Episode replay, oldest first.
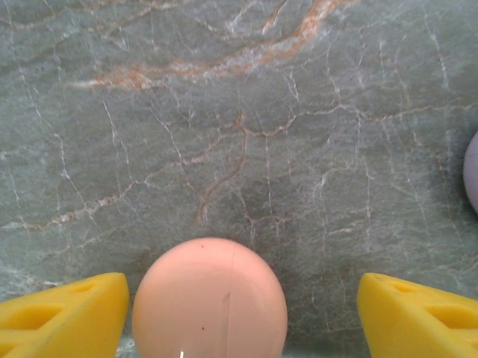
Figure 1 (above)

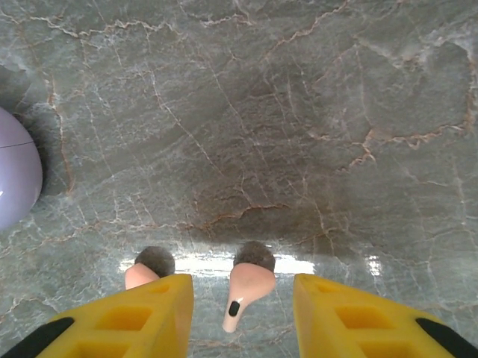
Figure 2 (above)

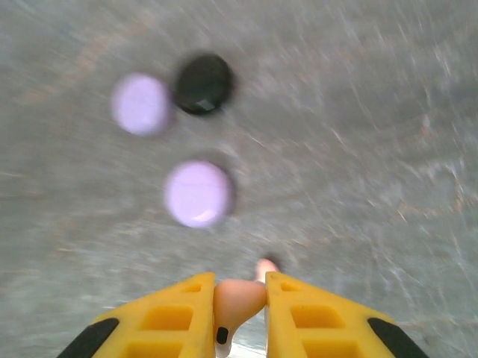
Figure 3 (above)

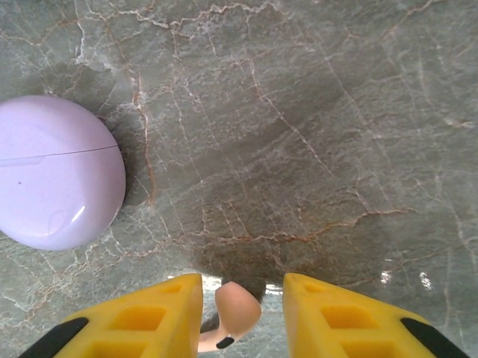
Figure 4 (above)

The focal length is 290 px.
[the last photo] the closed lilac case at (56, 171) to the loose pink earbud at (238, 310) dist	66 millimeters
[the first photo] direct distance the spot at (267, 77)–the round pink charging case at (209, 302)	83 millimeters
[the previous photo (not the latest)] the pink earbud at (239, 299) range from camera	91 millimeters
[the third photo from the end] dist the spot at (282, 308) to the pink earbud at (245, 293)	23 millimeters
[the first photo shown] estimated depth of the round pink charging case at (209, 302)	87 millimeters
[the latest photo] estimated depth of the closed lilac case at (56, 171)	82 millimeters
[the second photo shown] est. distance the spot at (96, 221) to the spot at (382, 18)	120 millimeters
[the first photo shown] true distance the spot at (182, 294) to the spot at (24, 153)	87 millimeters
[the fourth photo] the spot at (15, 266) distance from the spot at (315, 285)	121 millimeters
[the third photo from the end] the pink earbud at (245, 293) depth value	100 millimeters
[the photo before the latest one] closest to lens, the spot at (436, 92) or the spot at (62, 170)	The spot at (436, 92)
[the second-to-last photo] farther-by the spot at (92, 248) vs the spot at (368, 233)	71 millimeters
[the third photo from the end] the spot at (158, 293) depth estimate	76 millimeters
